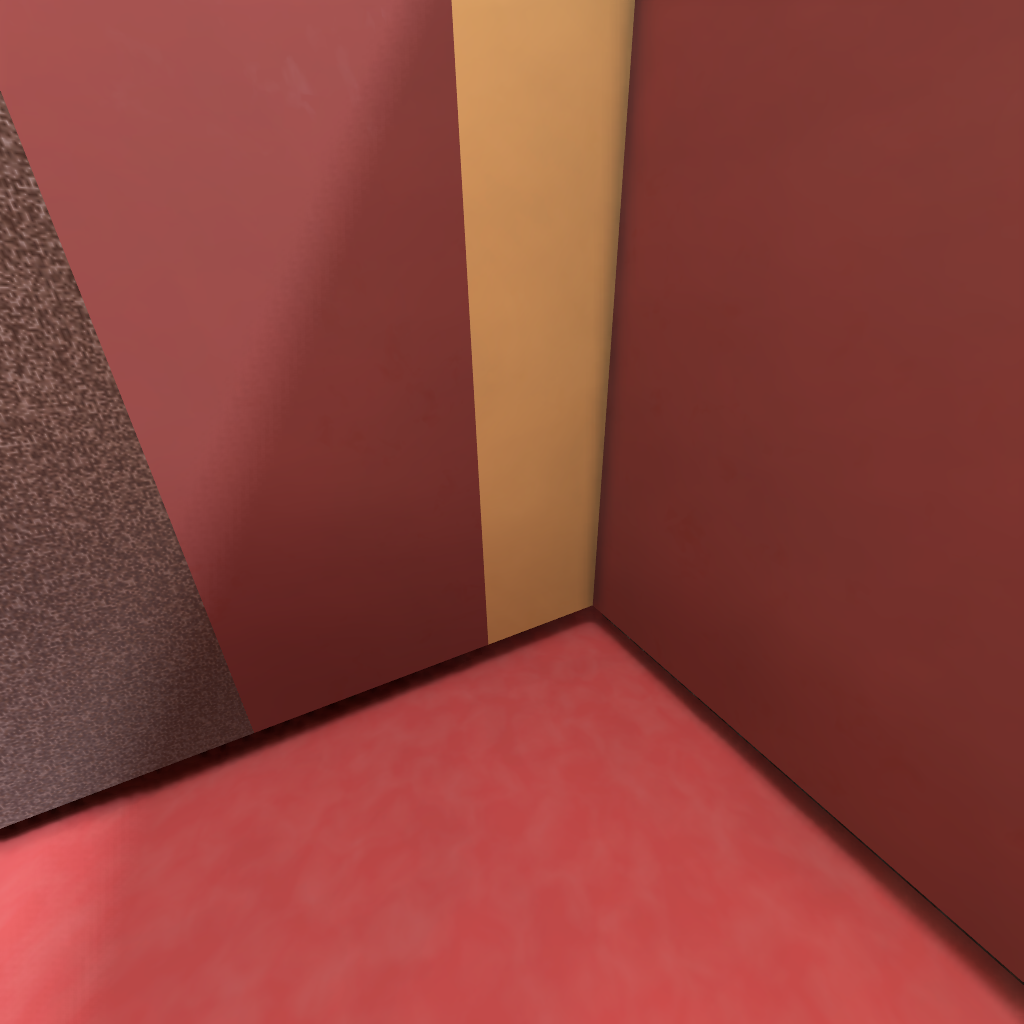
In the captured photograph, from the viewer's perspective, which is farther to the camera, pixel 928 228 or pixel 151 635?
pixel 151 635

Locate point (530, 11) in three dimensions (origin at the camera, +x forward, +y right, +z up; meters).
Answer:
(0.465, 0.020, 0.532)

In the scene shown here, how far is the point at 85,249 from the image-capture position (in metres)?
0.38

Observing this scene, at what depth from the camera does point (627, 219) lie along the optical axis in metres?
0.59

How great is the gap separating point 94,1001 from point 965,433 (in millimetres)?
924

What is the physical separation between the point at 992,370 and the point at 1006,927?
481mm

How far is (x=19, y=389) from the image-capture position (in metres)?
0.39

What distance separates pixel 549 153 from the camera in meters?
0.53

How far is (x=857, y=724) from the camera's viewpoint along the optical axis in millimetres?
462

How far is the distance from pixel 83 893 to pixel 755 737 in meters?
0.83

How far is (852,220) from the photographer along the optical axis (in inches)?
14.69

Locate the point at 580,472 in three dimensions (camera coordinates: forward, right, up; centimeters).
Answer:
(73.3, 11.5, 6.6)

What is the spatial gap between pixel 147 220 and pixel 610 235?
0.52m

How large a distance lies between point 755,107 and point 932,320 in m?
0.27

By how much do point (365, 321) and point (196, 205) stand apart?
16.9cm

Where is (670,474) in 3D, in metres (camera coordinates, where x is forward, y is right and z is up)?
(0.617, 0.224, 0.053)

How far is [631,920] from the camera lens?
466 mm

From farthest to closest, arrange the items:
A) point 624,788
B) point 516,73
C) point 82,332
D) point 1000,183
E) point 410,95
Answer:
point 624,788 > point 516,73 > point 410,95 > point 82,332 > point 1000,183

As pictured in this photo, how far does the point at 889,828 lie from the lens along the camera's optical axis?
45.6 centimetres

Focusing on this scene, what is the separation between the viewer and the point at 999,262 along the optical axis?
30.6 centimetres

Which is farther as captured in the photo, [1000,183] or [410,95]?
[410,95]

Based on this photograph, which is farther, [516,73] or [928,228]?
[516,73]

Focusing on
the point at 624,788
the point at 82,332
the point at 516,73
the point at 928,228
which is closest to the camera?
the point at 928,228
